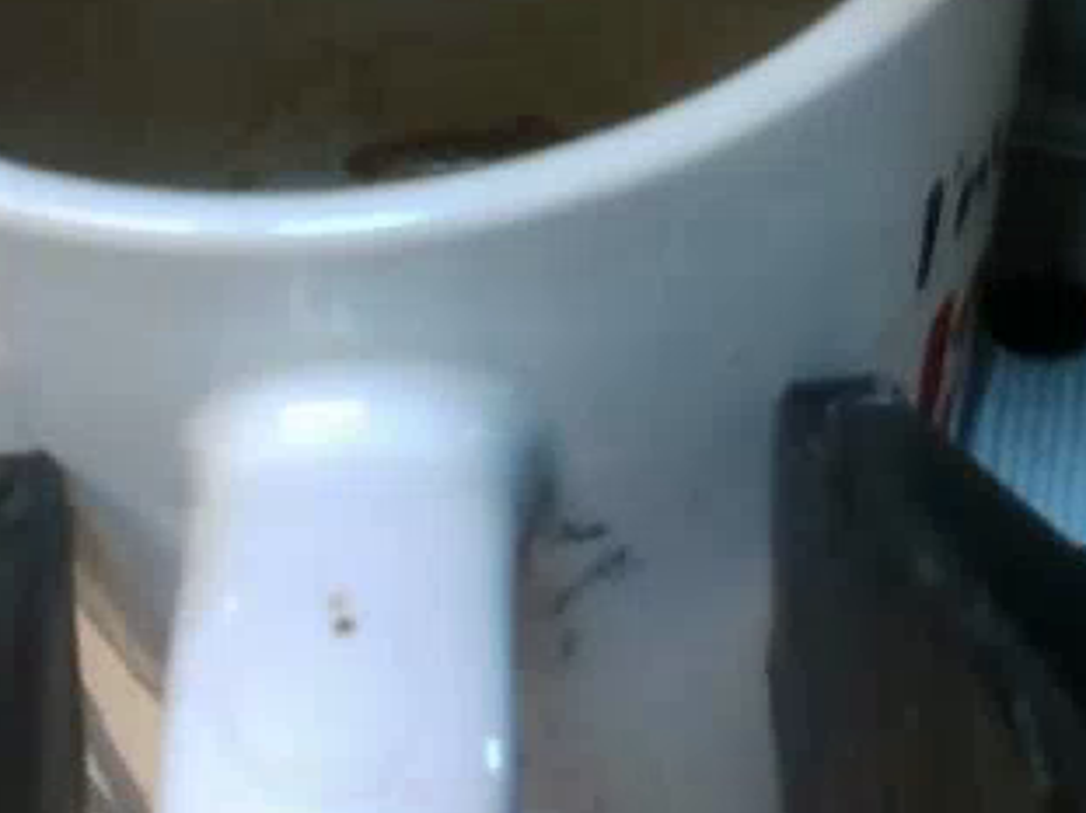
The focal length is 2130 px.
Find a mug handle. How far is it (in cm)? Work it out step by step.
Pixel: (343, 724)
Endpoints: (176, 625), (511, 642)
Span in the image = √((511 - 176)² + (642 - 625)²) = 335 px
Actual span ≈ 1.6 cm
Depth = focal length × actual span / span in the image = 2130 × 1.6 / 335 = 10.2 cm
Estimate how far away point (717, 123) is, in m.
0.11
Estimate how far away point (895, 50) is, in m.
0.11
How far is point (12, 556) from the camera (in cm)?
11.1
